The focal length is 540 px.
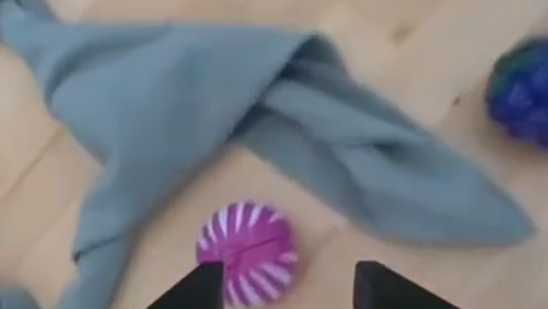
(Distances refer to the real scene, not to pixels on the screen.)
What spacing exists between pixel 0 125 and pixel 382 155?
10.64 inches

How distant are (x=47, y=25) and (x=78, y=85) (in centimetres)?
7.3

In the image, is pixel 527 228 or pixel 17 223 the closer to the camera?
pixel 527 228

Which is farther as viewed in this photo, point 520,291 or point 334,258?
point 334,258

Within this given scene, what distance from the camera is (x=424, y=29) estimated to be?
1.022 ft

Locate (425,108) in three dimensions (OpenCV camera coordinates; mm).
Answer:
(82, -24, 300)

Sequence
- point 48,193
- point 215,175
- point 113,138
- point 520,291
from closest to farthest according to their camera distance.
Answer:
point 520,291 < point 113,138 < point 215,175 < point 48,193

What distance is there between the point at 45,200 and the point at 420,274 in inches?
9.52

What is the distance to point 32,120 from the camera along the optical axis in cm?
36.9

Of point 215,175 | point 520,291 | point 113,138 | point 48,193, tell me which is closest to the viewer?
point 520,291

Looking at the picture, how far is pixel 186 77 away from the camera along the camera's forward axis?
0.296 metres

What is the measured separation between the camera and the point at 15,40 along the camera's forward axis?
355mm

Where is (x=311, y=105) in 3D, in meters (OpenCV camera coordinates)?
(0.019, -0.026, 0.290)

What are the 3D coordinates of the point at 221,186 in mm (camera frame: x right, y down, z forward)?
(-32, 20, 319)

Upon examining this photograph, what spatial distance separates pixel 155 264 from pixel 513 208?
0.199 m

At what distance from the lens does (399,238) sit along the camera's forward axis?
28.6 centimetres

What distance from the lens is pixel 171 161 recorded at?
0.979 ft

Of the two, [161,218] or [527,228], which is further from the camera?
[161,218]

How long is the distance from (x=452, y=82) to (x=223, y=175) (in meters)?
0.138

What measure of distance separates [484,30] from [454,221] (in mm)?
112

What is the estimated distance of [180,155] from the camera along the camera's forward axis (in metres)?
0.300

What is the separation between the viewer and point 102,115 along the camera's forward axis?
0.962 feet

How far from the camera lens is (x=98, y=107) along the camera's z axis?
29.5 centimetres
